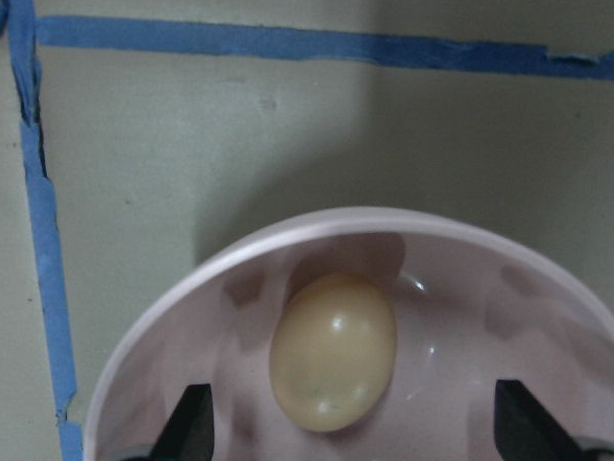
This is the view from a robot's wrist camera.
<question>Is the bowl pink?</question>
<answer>Yes, pale pink</answer>
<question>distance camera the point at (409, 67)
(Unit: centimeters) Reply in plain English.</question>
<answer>In this image, the depth of the point at (409, 67) is roughly 15.8 cm.</answer>
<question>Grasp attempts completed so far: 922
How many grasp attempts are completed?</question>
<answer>So far, 922 grasp attempts have been completed.</answer>
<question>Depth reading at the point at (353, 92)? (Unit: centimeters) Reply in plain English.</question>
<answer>Relative to the camera, the point at (353, 92) sits at a depth of 16.0 cm.</answer>
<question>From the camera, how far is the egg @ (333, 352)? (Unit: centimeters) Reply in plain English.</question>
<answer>Looking through the camera, the egg @ (333, 352) is about 15.8 cm away.</answer>
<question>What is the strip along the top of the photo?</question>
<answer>Blue tape</answer>
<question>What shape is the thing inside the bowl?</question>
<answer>It is a rounded oval.</answer>
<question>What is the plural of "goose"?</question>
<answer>The plural of "goose" is "geese".</answer>
